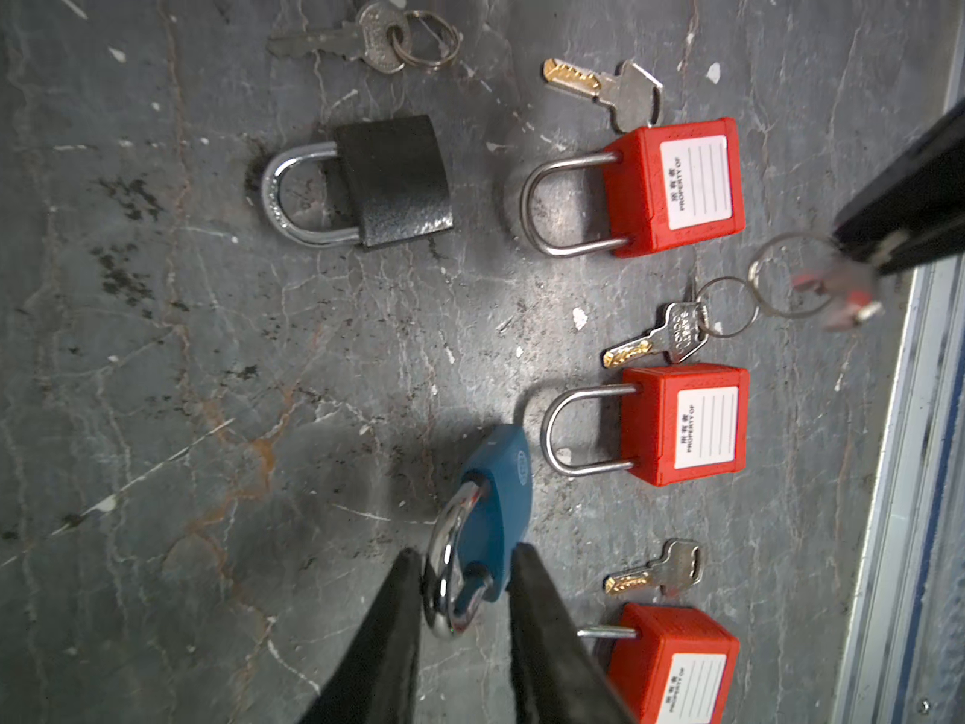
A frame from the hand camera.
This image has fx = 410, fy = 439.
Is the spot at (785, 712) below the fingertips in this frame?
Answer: Yes.
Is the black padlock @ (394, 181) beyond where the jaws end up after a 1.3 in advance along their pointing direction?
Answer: Yes.
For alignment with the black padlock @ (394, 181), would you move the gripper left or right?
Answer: Left.
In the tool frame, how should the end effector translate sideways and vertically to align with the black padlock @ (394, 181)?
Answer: Left 0.7 in and up 2.9 in.
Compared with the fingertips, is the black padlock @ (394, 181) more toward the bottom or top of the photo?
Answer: Top.
